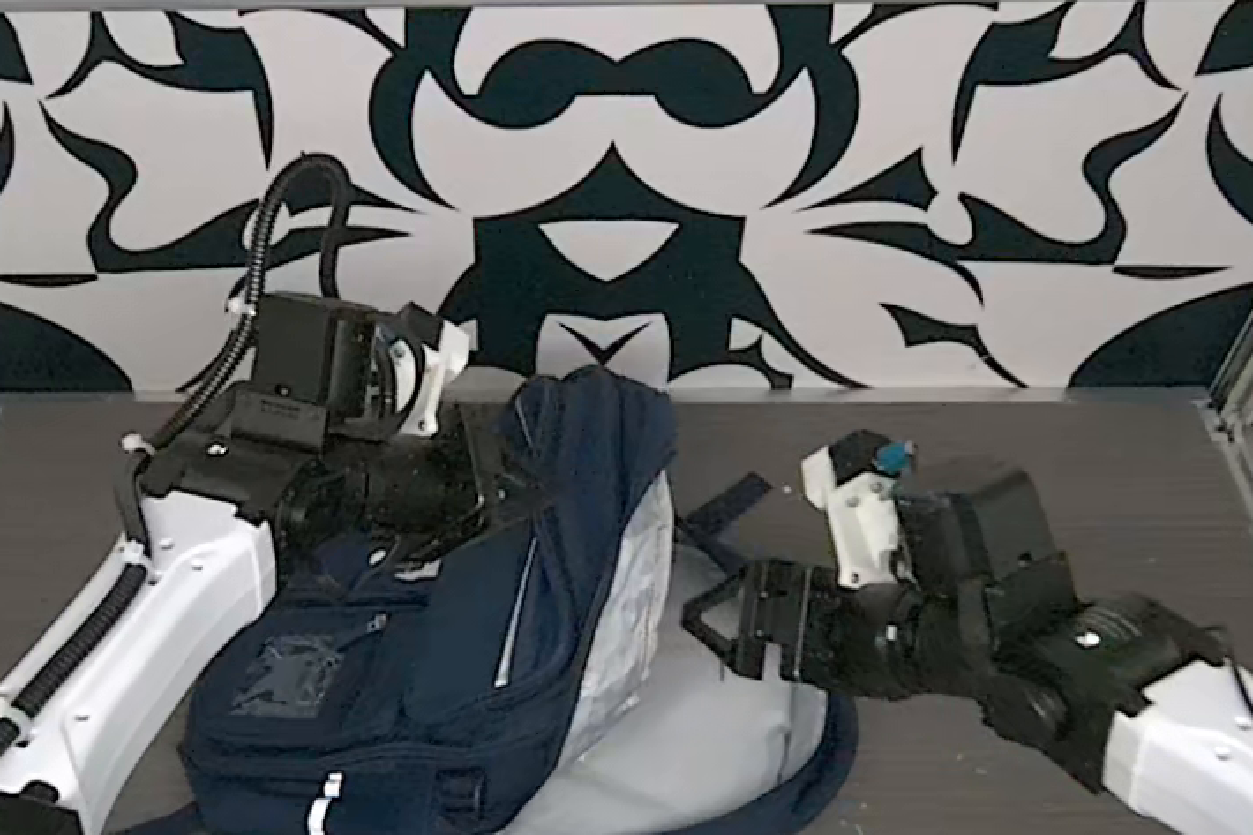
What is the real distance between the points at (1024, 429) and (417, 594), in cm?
66.2
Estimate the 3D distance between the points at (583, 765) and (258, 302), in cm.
42.9
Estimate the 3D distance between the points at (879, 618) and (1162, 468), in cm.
66.0
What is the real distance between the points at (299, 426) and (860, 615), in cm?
31.3
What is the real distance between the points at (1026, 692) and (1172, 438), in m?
0.77
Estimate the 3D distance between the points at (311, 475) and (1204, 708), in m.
0.41
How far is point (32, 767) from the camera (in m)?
0.49
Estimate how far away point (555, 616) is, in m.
0.80
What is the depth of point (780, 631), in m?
0.73
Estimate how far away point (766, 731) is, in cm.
96.6
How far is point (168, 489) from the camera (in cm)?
62.1
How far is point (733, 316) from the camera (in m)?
1.24
